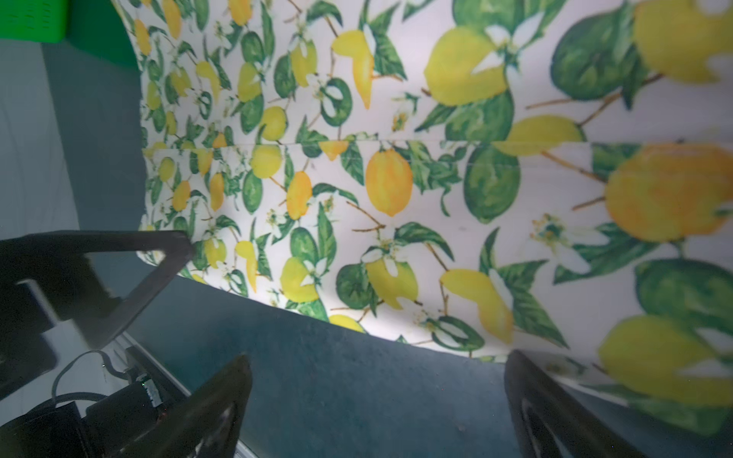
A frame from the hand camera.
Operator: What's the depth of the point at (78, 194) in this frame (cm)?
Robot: 45.4cm
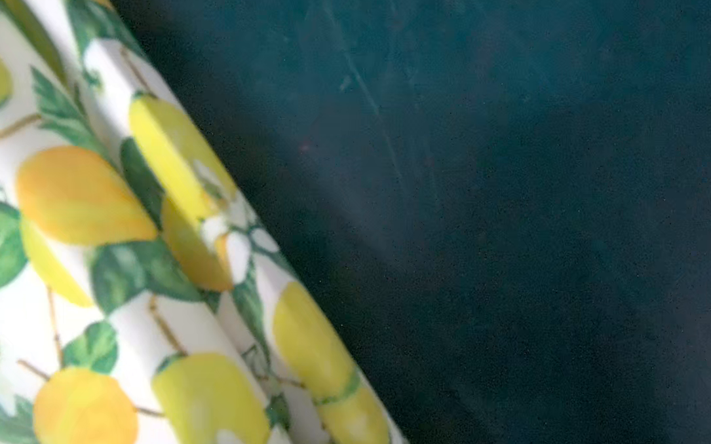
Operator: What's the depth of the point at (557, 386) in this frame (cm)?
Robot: 9.2cm
